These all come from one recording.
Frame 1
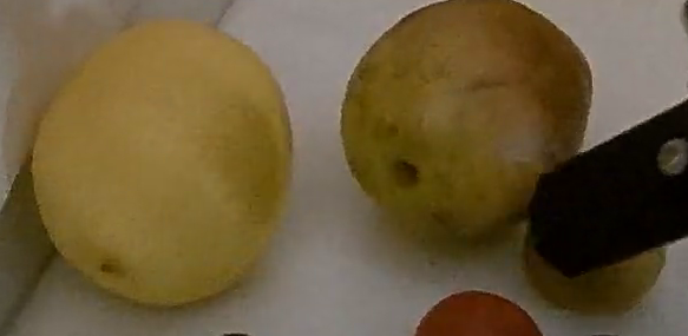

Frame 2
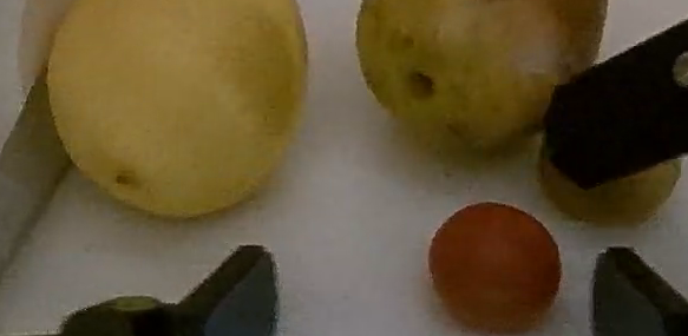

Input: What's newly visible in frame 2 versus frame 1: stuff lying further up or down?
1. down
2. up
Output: 1
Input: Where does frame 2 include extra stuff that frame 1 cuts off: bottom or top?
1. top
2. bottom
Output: 2
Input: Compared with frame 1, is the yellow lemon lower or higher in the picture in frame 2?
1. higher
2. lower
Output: 1
